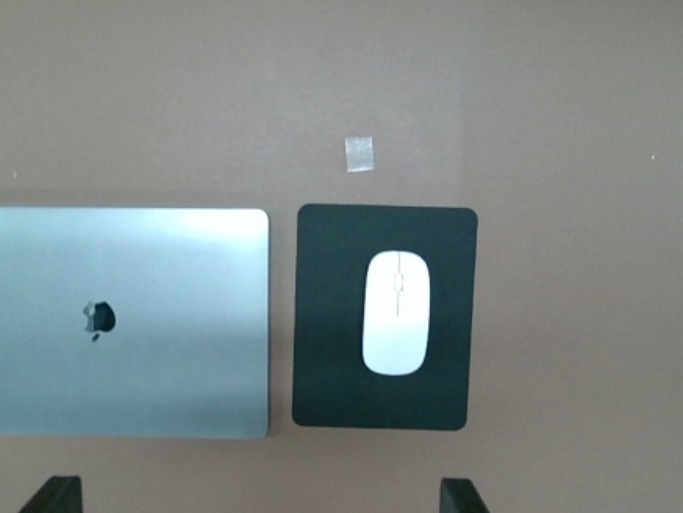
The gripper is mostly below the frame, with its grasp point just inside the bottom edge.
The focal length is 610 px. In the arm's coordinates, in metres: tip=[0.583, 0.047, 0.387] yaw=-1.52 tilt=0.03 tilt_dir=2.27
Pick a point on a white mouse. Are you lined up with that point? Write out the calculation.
White mouse: at (397, 283)
Spot straight below the gripper: (301, 284)
Error right in the image ≈ 0.089 m
Error up in the image ≈ -0.001 m
Image right, in the arm's axes = (cos(yaw), sin(yaw)) = (cos(-1.52), sin(-1.52)) = (0.051, -0.999)
Image up, in the arm's axes = (-sin(yaw), cos(yaw)) = (0.999, 0.051)
Move = error right * image right + error up * image up = 0.089 * (0.051, -0.999) + (-0.001) * (0.999, 0.051) = (0.004, -0.089) m
New position = tip + move = (0.583, 0.047) + (0.004, -0.089) = (0.587, -0.042) m
Length of the move = sqrt(0.004^2 + (-0.089)^2) = 0.089 m
Lined up (within 0.02 m)? 0.089 >= 0.02, so no
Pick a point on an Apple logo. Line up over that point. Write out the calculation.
Apple logo: at (99, 315)
Spot straight below the gripper: (301, 284)
Error right in the image ≈ -0.183 m
Error up in the image ≈ -0.023 m
Image right, in the arm's axes = (cos(yaw), sin(yaw)) = (cos(-1.52), sin(-1.52)) = (0.051, -0.999)
Image up, in the arm's axes = (-sin(yaw), cos(yaw)) = (0.999, 0.051)
Move = error right * image right + error up * image up = -0.183 * (0.051, -0.999) + (-0.023) * (0.999, 0.051) = (-0.032, 0.182) m
New position = tip + move = (0.583, 0.047) + (-0.032, 0.182) = (0.551, 0.229) m
Length of the move = sqrt((-0.032)^2 + 0.182^2) = 0.185 m
Lined up already (within 0.02 m)? 0.185 >= 0.02, so no
